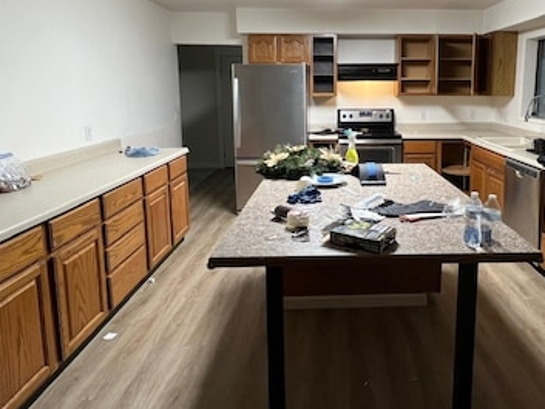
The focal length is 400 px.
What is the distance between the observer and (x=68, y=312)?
234cm

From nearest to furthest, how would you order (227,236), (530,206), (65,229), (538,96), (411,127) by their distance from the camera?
1. (227,236)
2. (65,229)
3. (530,206)
4. (538,96)
5. (411,127)

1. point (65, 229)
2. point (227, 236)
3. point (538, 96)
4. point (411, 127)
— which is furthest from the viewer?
point (411, 127)

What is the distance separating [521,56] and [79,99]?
4.32m

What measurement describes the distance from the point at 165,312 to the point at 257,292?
583 millimetres

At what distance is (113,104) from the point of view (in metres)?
3.81

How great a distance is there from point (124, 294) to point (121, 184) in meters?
0.71

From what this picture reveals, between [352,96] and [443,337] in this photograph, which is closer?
[443,337]

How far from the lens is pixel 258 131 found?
173 inches

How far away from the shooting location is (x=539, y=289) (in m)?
2.68

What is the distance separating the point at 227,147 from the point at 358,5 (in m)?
3.53

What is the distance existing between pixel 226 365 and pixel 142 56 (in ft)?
10.8

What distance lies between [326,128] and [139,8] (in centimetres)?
240

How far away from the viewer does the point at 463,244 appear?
4.69 feet

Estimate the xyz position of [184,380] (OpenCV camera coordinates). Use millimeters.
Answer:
(-388, 824, 2238)

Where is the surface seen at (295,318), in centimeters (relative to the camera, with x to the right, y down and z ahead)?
(17, 67, 260)

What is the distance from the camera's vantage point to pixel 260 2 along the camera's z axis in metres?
4.13

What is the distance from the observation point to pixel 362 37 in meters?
4.56

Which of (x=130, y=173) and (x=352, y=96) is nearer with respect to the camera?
(x=130, y=173)

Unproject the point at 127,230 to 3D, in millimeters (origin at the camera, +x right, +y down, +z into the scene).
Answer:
(-893, 132, 2878)

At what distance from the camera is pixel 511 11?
11.3 ft

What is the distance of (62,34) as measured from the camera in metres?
3.07

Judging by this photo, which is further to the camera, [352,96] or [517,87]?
[352,96]
